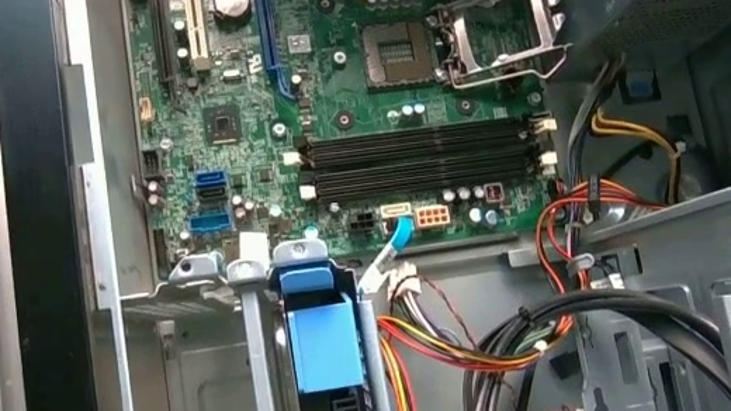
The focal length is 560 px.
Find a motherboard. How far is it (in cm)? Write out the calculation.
Location: (326, 93)
Edges: (137, 97), (559, 62)
Size in the image = √((559 - 137)² + (97 - 62)²) = 423 px
Actual size ≈ 25.0 cm
Depth = focal length · actual size / size in the image = 560 · 25.0 / 423 = 33.1 cm
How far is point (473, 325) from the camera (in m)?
0.338
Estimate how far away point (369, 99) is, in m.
0.338
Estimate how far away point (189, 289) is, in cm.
19.8
